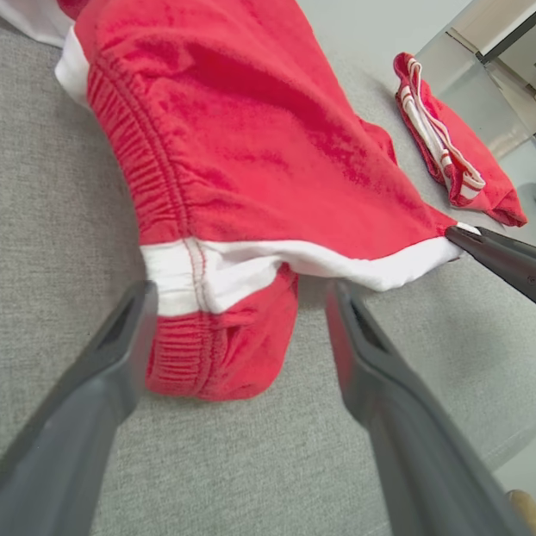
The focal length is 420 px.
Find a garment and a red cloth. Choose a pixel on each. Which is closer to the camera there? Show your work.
Garment: at (463, 165), depth ≈ 38.9 cm
Red cloth: at (164, 55), depth ≈ 13.2 cm
Depths: 13.2 < 38.9
Closer to the camera: red cloth
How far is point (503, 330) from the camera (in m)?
0.37
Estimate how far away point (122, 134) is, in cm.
12.5
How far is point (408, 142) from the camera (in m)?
0.42
